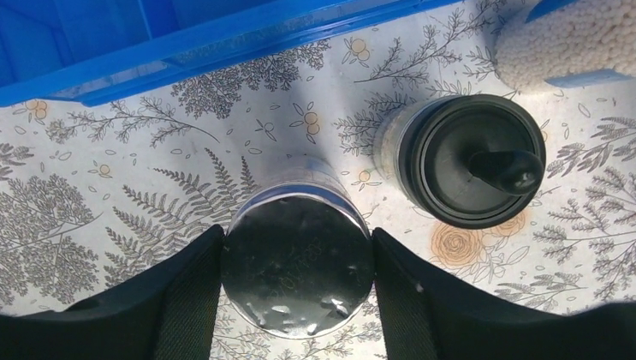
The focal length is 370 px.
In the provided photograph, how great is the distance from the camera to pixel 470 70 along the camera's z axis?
0.879 ft

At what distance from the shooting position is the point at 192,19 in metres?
0.26

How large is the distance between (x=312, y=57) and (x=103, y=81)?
13.7 centimetres

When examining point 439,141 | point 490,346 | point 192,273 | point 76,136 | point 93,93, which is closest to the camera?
point 490,346

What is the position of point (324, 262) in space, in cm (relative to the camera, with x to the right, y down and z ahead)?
(0.2, 2.9, 13.1)

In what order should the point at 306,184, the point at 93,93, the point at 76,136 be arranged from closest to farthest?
the point at 306,184 → the point at 93,93 → the point at 76,136

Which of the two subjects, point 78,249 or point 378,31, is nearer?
point 378,31

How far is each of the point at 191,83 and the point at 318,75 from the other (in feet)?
0.31

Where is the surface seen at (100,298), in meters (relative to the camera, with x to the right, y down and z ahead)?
(-0.046, 0.025, 0.076)

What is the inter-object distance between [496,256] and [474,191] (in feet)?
0.49

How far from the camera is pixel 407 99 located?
0.27 m

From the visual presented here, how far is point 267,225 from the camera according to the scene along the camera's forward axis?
0.13 m

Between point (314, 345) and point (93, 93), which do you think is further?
point (314, 345)

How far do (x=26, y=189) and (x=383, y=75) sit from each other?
0.948 feet

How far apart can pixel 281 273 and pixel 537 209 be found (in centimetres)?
23.6

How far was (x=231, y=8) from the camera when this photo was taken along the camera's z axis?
0.839ft

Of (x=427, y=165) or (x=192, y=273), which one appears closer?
(x=192, y=273)

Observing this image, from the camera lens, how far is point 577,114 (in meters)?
0.27

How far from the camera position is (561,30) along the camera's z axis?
0.19 metres

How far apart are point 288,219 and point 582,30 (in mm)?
169

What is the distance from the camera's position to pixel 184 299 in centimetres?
8.9

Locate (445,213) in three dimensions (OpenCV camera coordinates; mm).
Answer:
(58, 16, 171)

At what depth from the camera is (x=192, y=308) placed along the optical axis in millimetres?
95
